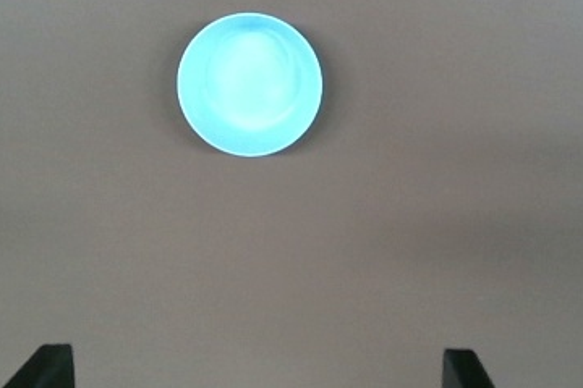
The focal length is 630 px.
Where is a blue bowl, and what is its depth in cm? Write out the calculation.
Location: (248, 68)
Endpoints: (177, 84), (321, 84)
Size in the image = 321 - 177 = 144 px
Actual size ≈ 11.9 cm
Distance = focal length × actual size / size in the image = 630 × 11.9 / 144 = 52.1 cm
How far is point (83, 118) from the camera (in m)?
0.562
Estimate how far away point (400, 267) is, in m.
0.595
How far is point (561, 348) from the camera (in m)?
0.614
